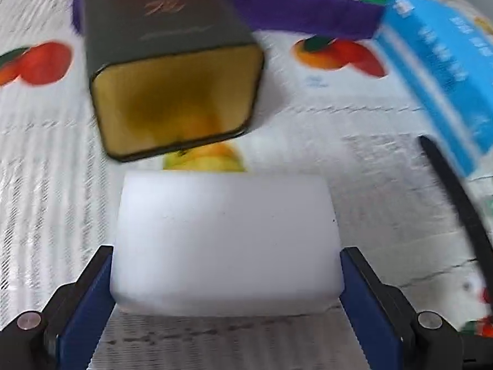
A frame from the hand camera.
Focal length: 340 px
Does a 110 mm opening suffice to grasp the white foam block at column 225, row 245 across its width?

Yes

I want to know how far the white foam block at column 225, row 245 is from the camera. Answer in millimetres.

110 mm

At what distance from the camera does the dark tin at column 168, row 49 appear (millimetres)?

132 mm

